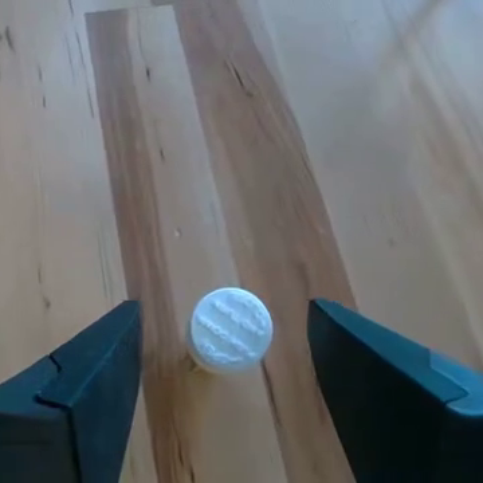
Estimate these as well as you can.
[request] Width across the white cap at (231, 321), please.
[reply] Around 18 mm across.
